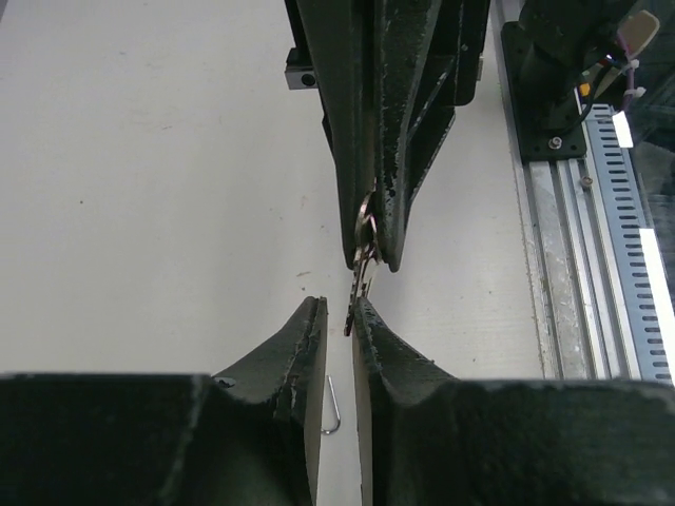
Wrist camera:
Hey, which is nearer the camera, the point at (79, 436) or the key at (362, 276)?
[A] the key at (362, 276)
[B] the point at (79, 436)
B
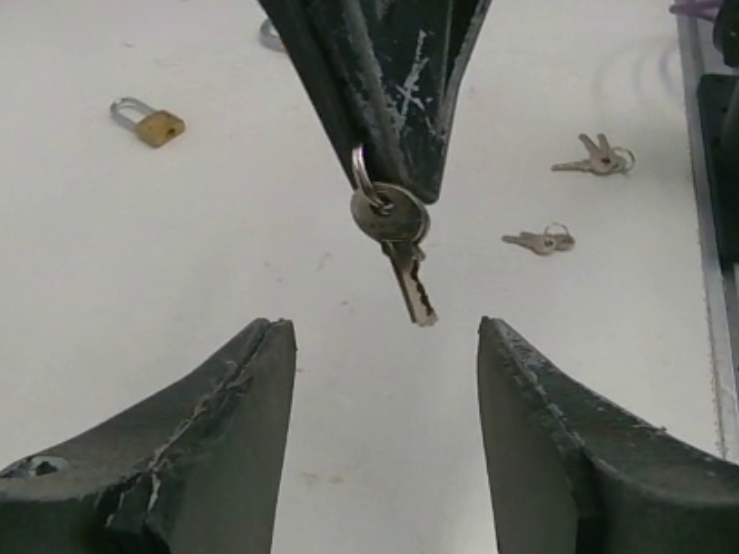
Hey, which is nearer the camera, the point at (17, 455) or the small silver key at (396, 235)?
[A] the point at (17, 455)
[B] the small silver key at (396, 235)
B
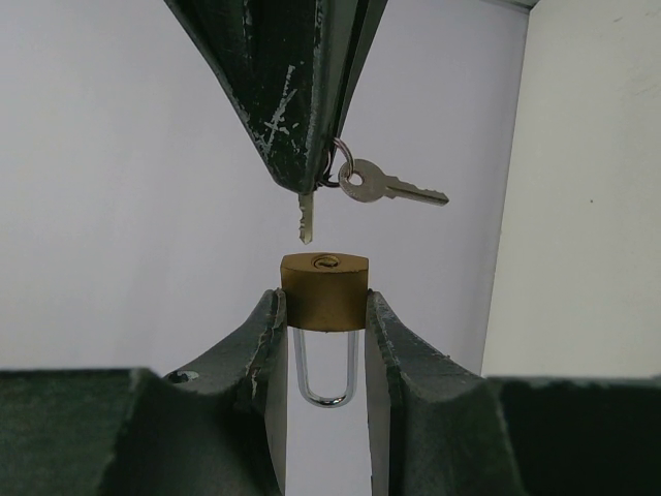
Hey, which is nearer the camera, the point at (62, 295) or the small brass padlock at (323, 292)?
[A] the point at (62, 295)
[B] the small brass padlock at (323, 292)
B
